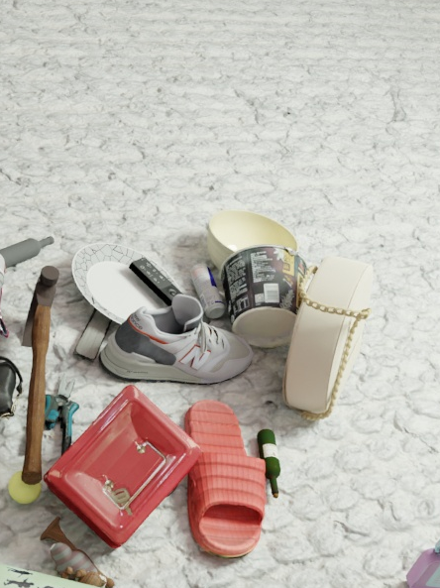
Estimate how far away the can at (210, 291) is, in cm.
142.8
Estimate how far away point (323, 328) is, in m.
1.240
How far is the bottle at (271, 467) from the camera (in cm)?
122.0
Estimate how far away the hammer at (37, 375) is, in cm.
117.0
